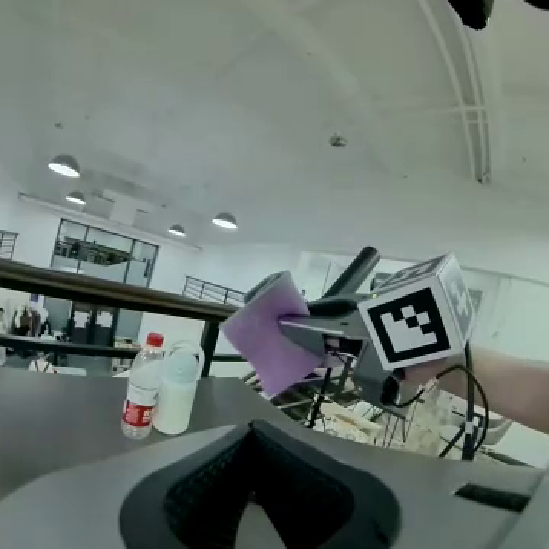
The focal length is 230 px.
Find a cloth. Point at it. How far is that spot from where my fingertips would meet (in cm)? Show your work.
Where the fingertips would meet: at (271, 410), depth ≈ 11.0 cm
Cloth: at (275, 328), depth ≈ 28.8 cm
Forward = object depth - fingertip depth = 28.8 - 11.0 = 17.8 cm
Right of the fingertips ≈ 1.7 cm
Down from the fingertips ≈ -2.3 cm
Distance = √(forward² + right² + down²) = √(17.8² + 1.7² + (-2.3)²) = 18.0 cm
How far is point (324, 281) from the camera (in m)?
5.040
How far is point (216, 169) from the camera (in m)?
4.106
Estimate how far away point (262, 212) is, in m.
5.054
